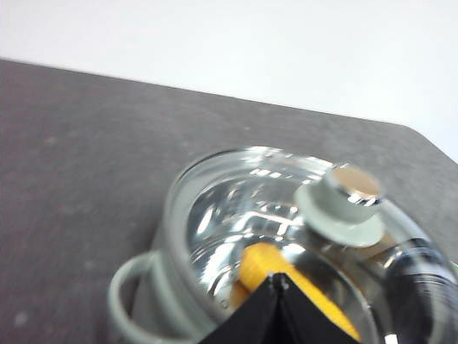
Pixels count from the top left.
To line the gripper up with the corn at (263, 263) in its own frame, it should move 1.3cm to the left and 9.2cm down.
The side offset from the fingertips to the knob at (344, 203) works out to 4.5cm to the right.
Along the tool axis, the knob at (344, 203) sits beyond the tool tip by 12.8cm.
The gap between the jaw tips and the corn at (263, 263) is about 20.7cm.
